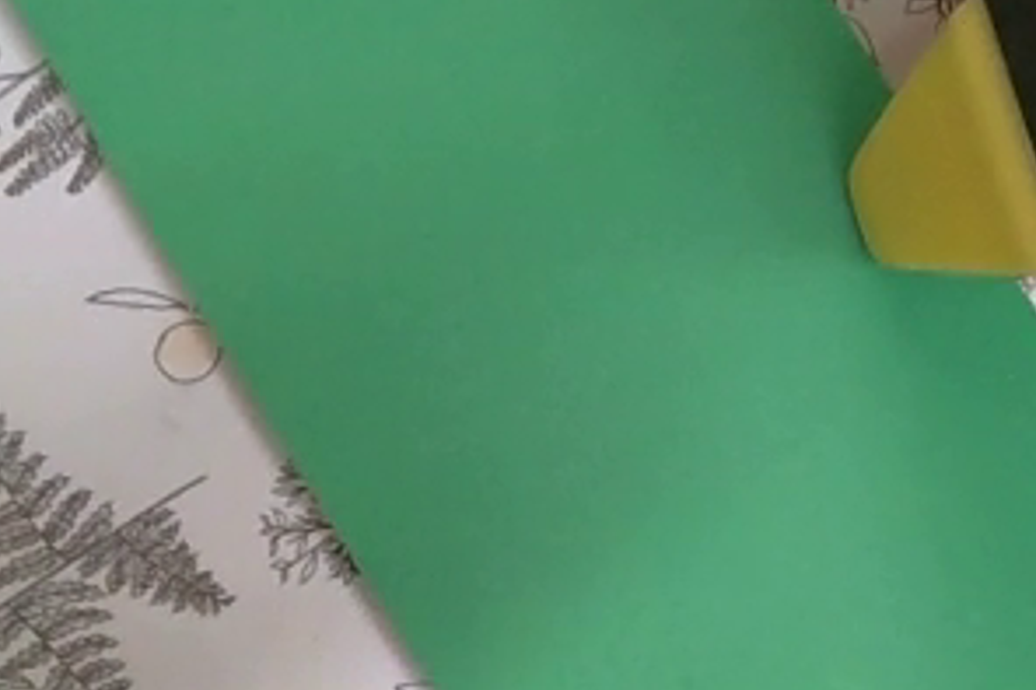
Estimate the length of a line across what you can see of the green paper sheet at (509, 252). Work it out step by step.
True size ~ 9.9 cm
Opposite edges: (266, 414), (844, 31)
Size in the image = sqrt((844 - 266)**2 + (414 - 31)**2) = 693 px
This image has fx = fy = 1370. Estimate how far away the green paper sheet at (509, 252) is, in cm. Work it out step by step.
Distance from the camera = focal length * true size / size in the image = 1370 * 9.9 / 693 = 19.6 cm
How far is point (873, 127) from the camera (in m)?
0.180
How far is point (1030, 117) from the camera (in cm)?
15.5
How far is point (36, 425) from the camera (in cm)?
16.9
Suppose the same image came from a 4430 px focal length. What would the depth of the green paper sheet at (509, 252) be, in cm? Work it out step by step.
Distance from the camera = focal length * true size / size in the image = 4430 * 9.9 / 693 = 63.3 cm
